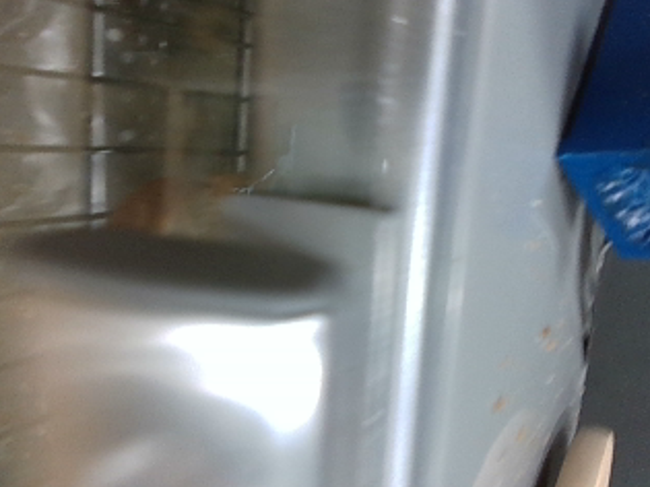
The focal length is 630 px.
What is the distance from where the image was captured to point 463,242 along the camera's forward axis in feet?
0.30

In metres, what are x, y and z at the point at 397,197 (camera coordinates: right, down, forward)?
(0.009, -0.006, 0.081)

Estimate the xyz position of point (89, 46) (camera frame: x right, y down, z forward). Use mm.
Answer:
(-84, -71, 229)

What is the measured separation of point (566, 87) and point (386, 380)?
71 mm

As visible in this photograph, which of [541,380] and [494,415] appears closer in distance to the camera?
[494,415]

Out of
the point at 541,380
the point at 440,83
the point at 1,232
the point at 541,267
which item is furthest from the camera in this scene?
the point at 1,232

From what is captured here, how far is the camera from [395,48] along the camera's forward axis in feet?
0.25

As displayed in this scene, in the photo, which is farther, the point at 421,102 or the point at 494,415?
the point at 494,415

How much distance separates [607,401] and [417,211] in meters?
0.36

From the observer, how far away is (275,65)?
0.08 meters

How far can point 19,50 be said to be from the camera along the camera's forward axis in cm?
21.4

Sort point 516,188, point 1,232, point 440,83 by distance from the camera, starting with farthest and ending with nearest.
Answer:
point 1,232 > point 516,188 > point 440,83

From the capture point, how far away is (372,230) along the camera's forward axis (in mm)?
83

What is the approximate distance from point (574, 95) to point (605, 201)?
2.3 centimetres

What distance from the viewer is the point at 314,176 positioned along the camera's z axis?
0.271ft

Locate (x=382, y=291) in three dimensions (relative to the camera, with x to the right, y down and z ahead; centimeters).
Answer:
(0.8, 0.7, 8.5)

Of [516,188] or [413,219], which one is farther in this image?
[516,188]

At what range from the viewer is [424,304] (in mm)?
87

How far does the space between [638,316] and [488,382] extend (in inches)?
12.05

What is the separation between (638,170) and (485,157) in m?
0.04

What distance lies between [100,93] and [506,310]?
180mm

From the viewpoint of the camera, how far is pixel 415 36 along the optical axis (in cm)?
7.6

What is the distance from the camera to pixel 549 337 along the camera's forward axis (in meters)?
0.15
